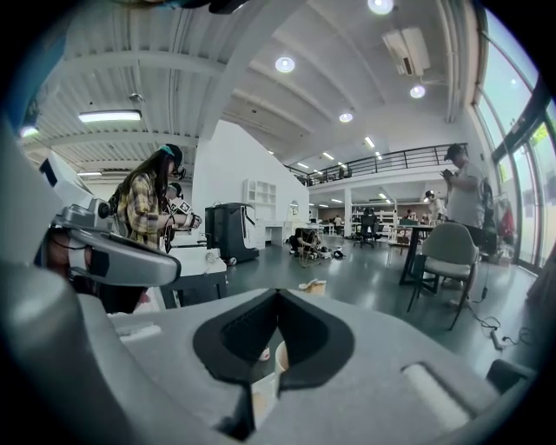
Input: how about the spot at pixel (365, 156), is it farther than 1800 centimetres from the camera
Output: no
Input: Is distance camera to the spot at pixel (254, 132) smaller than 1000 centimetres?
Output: yes
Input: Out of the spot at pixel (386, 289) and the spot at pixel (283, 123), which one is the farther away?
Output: The spot at pixel (283, 123) lies farther out.
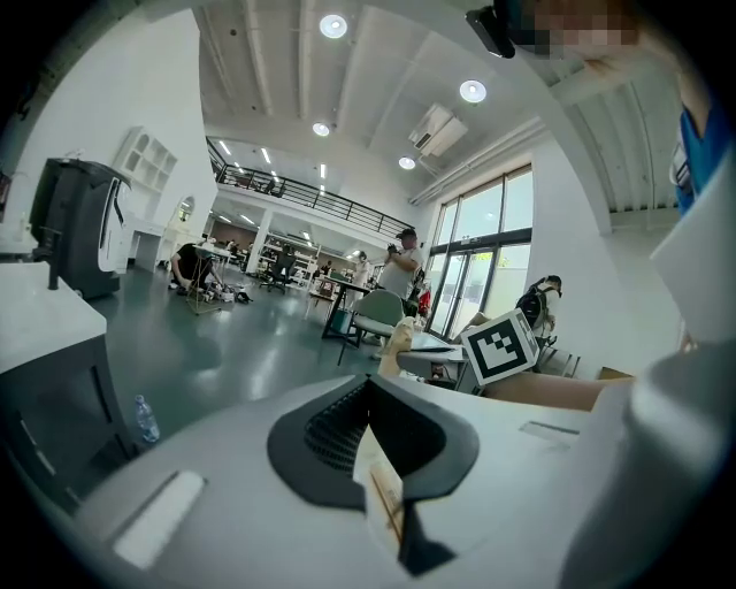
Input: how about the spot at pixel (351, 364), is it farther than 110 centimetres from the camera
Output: yes
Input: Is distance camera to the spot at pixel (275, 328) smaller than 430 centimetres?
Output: yes
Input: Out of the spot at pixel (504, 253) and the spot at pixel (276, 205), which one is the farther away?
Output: The spot at pixel (276, 205) lies farther out.
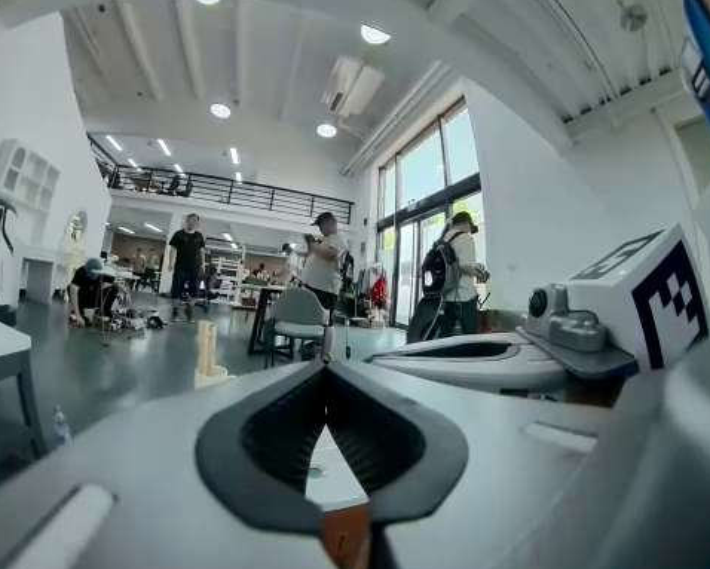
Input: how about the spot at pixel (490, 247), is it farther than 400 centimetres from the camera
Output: no
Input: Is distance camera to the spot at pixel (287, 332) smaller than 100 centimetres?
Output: no
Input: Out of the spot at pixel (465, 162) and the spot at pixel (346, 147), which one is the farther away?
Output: The spot at pixel (346, 147) lies farther out.
